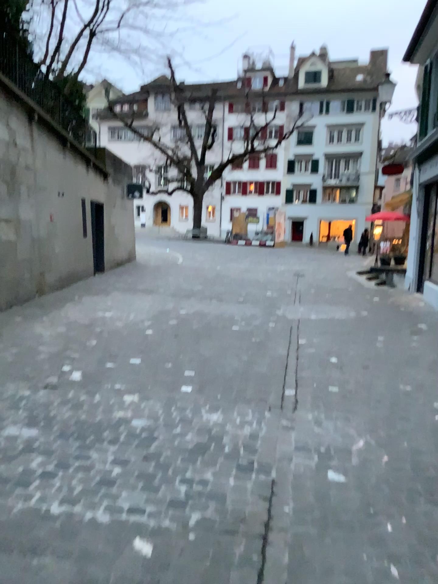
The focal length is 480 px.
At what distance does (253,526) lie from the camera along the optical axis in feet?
7.10

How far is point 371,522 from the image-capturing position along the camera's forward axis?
219 centimetres

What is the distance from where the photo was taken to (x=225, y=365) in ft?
15.4

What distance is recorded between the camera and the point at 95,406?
137 inches

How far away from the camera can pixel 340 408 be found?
144 inches

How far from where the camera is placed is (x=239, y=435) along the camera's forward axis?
3.12 meters

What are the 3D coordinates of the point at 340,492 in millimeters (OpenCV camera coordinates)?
(618, 1051, 2449)

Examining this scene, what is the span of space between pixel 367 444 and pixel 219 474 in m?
1.01

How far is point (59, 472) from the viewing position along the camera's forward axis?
2.54 metres

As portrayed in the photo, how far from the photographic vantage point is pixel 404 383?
13.8ft

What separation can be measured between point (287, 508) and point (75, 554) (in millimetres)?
984

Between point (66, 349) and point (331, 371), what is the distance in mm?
2637

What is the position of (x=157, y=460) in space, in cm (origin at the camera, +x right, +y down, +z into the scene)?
(-34, 99, 271)

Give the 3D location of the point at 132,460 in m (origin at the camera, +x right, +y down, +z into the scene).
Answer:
(-0.48, 0.98, 2.70)

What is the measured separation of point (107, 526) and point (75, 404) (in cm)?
152

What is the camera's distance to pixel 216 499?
2.36 m
